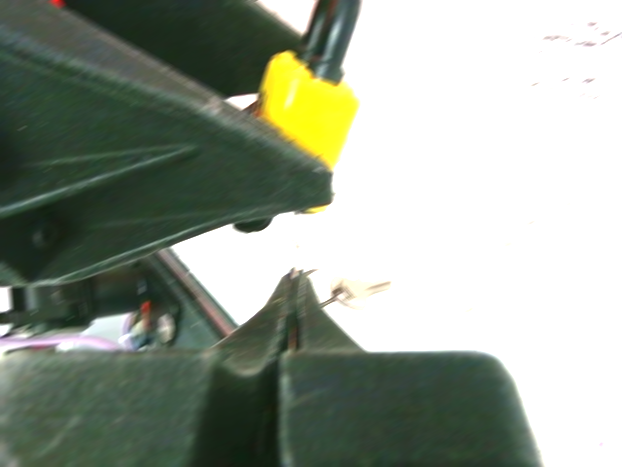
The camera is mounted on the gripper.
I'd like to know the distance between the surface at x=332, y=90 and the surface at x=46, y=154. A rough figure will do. Approx. 7 centimeters.
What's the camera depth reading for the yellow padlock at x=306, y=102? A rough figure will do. Approx. 10 centimeters.
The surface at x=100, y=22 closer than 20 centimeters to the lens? Yes.
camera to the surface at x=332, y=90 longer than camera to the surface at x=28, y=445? Yes.
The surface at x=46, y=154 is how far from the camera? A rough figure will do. Approx. 8 centimeters.
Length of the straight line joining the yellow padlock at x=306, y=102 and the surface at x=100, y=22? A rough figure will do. Approx. 7 centimeters.
